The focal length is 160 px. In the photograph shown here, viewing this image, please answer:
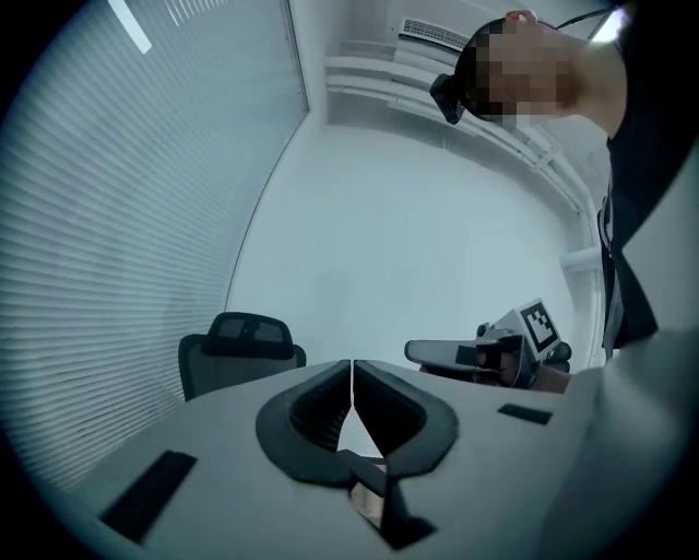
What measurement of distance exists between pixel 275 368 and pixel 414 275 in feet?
2.853

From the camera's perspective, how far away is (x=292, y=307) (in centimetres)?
86.9

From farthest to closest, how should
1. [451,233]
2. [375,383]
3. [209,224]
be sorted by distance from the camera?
[451,233] > [209,224] > [375,383]

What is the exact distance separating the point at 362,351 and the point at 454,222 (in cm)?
105.2

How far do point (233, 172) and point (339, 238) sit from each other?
634 mm

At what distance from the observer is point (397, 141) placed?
113.9 centimetres

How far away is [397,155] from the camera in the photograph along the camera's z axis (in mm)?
1105

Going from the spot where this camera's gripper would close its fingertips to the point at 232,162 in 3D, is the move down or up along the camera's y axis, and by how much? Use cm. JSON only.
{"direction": "up", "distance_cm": 52.5}

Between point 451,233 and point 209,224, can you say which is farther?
point 451,233

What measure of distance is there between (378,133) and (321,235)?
3.607 feet

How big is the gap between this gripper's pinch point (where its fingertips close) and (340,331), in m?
0.794

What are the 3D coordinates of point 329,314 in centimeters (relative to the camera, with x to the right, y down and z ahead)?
(-11.4, 19.6, 87.8)

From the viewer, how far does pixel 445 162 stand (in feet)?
3.660

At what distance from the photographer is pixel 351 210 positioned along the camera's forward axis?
996 millimetres

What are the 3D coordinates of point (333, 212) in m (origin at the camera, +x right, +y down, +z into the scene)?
(-0.104, -0.411, 0.987)

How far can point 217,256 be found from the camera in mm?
590

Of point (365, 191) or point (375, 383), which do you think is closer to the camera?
point (375, 383)

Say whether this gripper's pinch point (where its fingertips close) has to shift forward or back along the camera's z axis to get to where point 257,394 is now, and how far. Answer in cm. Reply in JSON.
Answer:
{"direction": "back", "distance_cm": 5.0}

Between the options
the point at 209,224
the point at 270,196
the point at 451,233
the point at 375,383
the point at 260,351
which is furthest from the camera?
the point at 451,233

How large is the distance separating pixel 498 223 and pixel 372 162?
1.118m

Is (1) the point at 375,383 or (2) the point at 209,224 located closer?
(1) the point at 375,383

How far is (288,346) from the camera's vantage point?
2.110ft

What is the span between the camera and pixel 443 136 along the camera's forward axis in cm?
118.2

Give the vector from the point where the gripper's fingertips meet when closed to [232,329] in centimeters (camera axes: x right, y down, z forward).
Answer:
(-46.0, 14.4, 42.8)

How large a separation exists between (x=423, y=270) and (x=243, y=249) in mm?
1003

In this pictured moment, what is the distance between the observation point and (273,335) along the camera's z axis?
63.4 cm

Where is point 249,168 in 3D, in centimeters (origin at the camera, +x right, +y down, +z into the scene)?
(-46.8, -50.9, 61.4)
